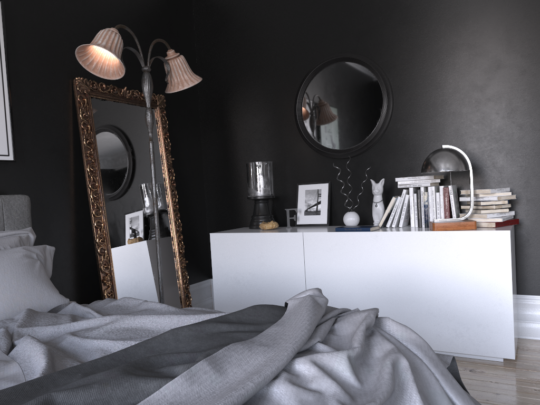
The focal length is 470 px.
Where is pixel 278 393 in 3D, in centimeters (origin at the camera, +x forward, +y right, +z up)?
(131, 2, -51)

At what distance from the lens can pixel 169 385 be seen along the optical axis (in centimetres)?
123

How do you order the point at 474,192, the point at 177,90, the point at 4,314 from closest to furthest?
the point at 4,314 < the point at 474,192 < the point at 177,90

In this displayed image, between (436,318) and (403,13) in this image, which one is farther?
(403,13)

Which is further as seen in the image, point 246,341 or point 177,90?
point 177,90

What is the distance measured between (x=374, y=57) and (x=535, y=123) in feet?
4.50

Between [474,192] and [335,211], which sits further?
[335,211]

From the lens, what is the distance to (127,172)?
13.0 ft

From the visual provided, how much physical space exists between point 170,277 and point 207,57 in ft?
7.56

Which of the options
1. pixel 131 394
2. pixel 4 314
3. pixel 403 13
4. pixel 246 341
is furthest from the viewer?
pixel 403 13

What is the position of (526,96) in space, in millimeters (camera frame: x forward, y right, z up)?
(3465, 1901, 853)

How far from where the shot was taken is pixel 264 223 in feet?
13.8

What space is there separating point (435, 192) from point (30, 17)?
10.5ft

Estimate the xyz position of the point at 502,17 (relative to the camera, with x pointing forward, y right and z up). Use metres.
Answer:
(3.51, 1.75, 1.46)

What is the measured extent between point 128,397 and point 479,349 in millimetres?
2662

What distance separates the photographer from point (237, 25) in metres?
4.67

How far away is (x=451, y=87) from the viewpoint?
371 centimetres

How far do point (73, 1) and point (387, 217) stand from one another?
2.98 m

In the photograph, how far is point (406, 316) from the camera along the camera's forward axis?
3356 millimetres

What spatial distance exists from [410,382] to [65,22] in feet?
11.5

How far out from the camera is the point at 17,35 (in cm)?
324

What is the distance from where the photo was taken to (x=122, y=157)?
3.93 metres

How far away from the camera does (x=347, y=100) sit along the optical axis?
4.12 meters
